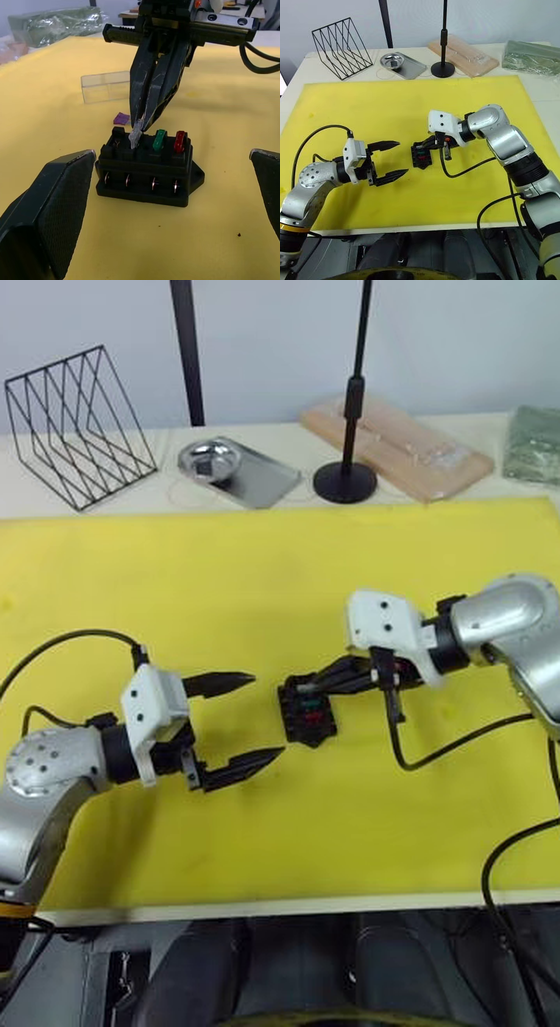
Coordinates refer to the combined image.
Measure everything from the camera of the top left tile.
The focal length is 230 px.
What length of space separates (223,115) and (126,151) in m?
0.145

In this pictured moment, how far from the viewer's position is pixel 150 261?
135 millimetres

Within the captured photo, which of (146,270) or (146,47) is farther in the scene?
(146,47)

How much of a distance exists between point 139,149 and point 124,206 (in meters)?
0.043

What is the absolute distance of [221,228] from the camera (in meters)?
0.146

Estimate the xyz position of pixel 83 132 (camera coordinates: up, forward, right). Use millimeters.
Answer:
(8, 258, -61)

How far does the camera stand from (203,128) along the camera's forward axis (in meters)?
0.243

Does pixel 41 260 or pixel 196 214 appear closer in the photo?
pixel 41 260

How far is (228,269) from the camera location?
4.90 inches

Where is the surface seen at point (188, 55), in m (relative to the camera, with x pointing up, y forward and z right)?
(0.065, 0.176, 0.037)

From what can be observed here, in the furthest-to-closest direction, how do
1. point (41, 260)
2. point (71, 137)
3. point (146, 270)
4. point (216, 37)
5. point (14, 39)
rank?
1. point (14, 39)
2. point (71, 137)
3. point (216, 37)
4. point (146, 270)
5. point (41, 260)

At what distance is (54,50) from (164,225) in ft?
1.901

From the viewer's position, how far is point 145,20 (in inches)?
6.93

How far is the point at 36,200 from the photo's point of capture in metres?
0.064

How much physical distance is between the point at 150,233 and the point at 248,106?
0.203 meters

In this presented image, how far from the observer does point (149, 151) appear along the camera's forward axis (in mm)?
168

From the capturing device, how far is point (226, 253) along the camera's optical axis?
0.433 feet
